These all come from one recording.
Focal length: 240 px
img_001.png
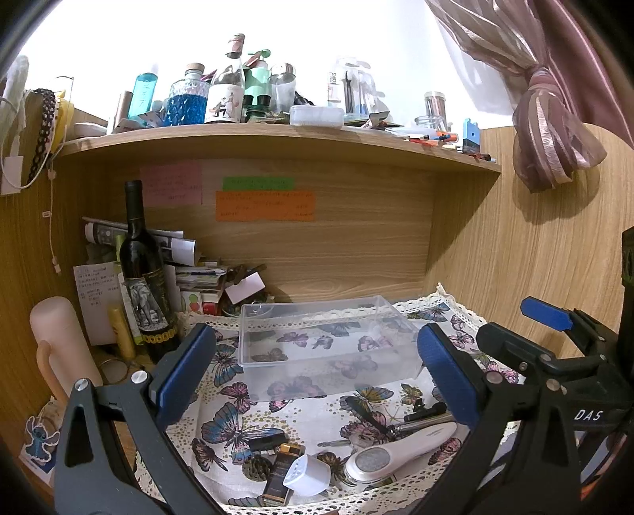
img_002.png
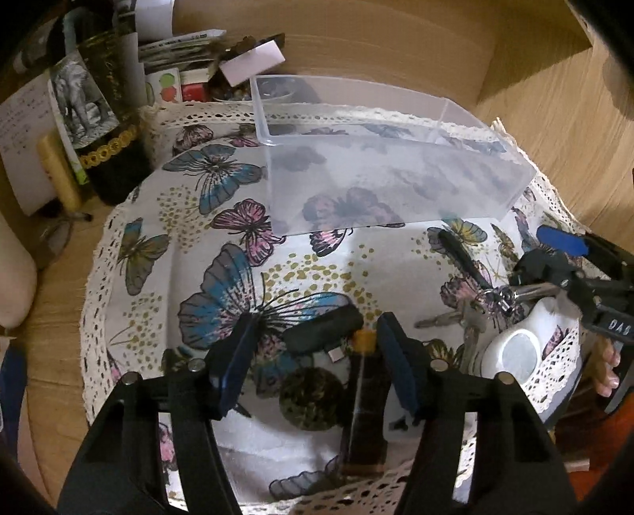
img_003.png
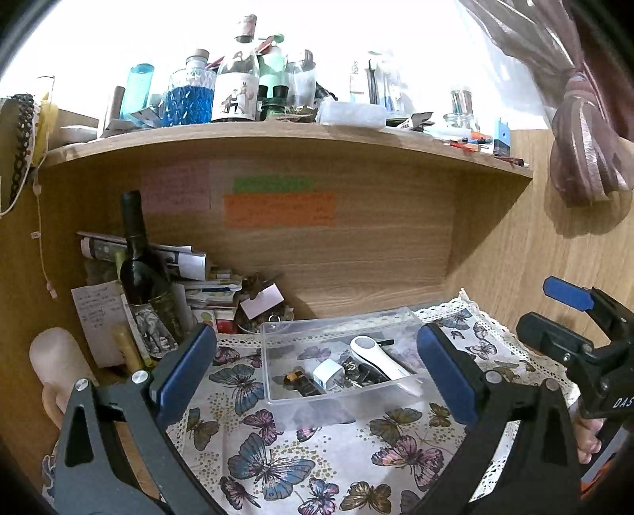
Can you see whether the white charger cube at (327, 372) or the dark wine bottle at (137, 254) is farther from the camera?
white charger cube

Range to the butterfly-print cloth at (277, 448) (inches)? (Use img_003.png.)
8.6

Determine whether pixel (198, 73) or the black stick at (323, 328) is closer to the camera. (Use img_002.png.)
black stick at (323, 328)

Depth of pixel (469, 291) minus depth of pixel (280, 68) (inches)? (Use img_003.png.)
8.2

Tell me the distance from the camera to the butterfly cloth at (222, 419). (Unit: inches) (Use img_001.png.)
9.1

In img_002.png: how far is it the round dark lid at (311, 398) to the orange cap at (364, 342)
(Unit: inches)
1.5

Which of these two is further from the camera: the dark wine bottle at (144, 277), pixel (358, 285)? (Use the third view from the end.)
pixel (358, 285)

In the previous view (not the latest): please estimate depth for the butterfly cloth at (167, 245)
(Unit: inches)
5.7

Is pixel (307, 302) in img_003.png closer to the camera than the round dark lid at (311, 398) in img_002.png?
no

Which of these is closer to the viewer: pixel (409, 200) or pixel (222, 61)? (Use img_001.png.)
pixel (222, 61)

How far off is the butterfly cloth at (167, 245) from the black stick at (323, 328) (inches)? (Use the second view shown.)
4.6

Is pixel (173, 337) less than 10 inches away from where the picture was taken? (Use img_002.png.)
yes

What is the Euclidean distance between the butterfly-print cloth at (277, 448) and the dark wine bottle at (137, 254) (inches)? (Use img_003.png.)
11.3

